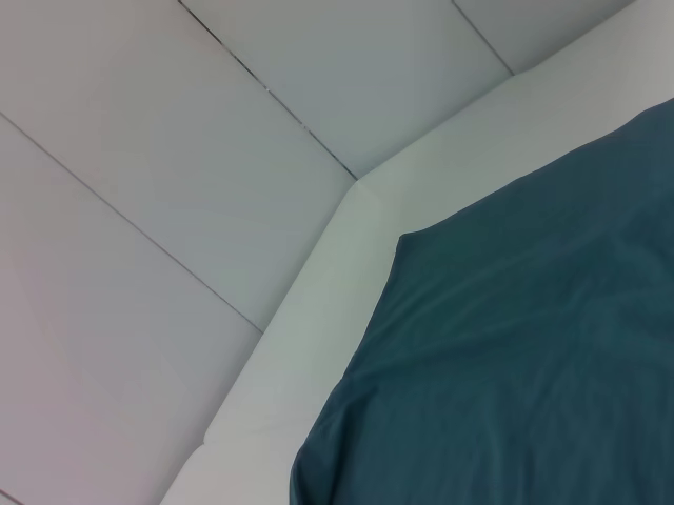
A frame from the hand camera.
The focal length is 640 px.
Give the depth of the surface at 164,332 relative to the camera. The depth is 37.5 inches.
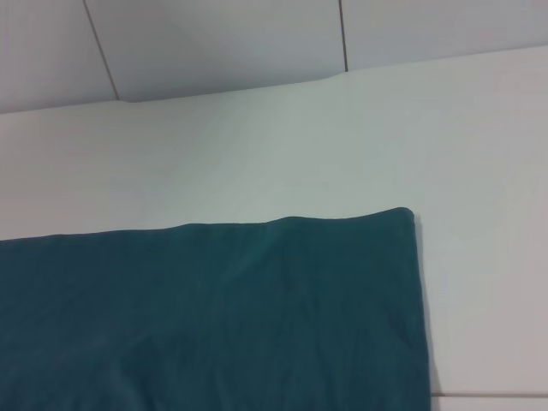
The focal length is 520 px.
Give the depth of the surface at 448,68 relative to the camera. The depth is 29.0 inches.
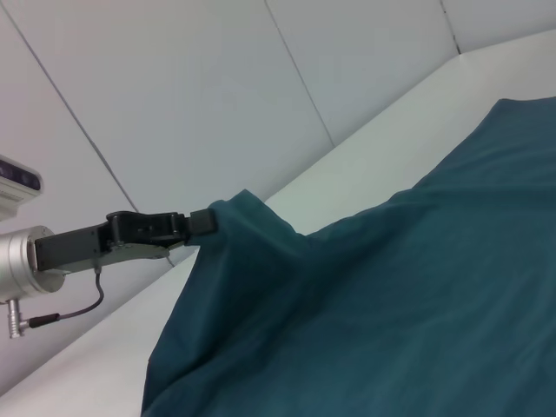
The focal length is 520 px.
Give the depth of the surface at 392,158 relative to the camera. The depth is 31.5 inches.
